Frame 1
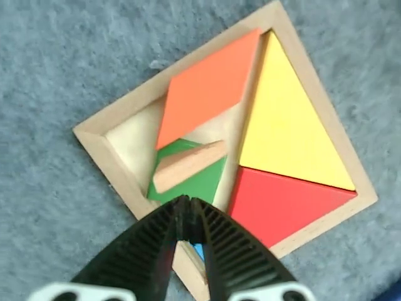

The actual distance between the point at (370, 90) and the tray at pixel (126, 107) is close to 13.2 centimetres.
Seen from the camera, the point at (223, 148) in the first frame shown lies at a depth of 14.6 centimetres.
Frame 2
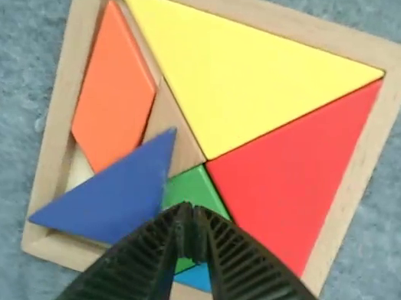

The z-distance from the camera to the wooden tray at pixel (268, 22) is 11.6 centimetres.
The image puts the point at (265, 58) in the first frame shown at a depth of 14.1 centimetres.
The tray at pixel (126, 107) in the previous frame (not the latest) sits 13.9 centimetres from the camera.
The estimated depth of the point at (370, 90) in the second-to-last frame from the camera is 15.8 centimetres.
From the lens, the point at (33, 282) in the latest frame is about 15.8 centimetres away.
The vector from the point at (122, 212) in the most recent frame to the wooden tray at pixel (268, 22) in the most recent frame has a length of 8.6 centimetres.
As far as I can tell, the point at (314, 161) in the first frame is 15.2 centimetres from the camera.
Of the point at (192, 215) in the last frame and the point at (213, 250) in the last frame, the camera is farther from the point at (192, 215) in the last frame.
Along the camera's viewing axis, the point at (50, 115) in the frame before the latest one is 14.6 centimetres out.
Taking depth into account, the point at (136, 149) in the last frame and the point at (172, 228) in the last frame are 3.3 centimetres apart.
